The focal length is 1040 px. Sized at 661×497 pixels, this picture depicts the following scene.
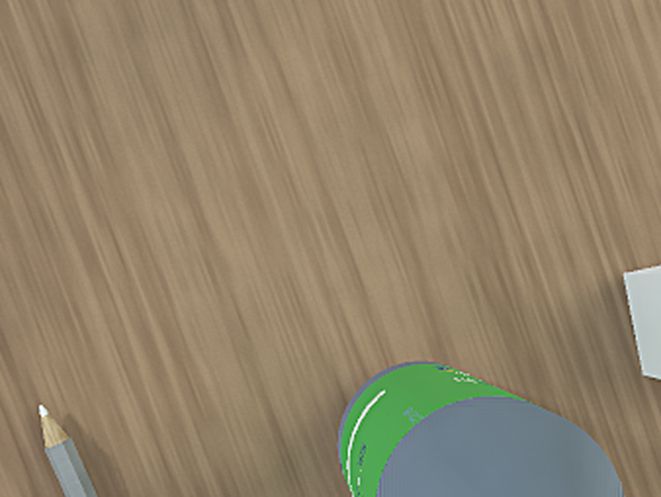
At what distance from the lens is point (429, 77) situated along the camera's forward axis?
16.28 inches

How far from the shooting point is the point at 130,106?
40.4 centimetres

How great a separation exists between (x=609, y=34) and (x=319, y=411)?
0.627 feet

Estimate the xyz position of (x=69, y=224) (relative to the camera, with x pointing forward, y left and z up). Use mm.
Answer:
(401, 99, 9)

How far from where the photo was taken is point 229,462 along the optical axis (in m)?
0.403

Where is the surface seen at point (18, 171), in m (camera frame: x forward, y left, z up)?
(0.400, 0.118, 0.029)

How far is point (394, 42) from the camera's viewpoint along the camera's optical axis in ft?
1.354

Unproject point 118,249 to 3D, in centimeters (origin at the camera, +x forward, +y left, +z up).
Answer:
(40.2, 8.1, -0.1)

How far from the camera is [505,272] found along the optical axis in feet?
1.357

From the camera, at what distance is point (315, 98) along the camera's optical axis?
0.410 metres

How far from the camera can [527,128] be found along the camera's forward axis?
416 mm

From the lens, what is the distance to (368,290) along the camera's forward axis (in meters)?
0.409

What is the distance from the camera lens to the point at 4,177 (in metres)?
0.400
